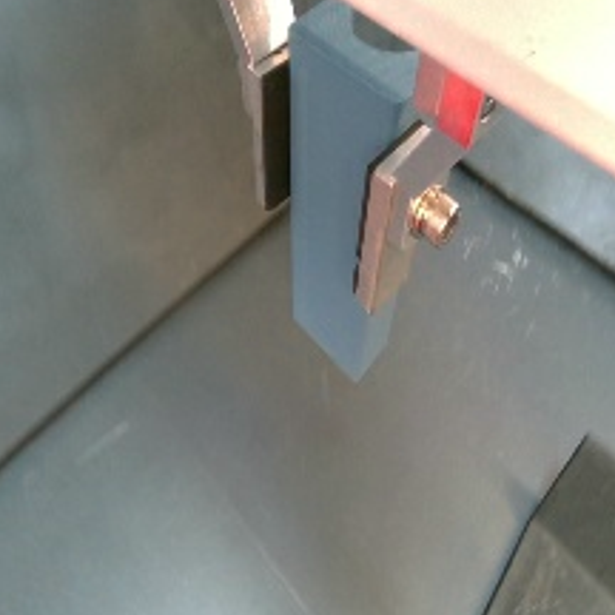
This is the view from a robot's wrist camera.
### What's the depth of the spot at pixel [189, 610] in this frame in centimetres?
20.3

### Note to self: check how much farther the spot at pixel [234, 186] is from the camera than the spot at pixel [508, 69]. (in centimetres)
22.4

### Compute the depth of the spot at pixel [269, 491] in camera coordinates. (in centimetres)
23.0

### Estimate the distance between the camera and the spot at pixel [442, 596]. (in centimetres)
21.0

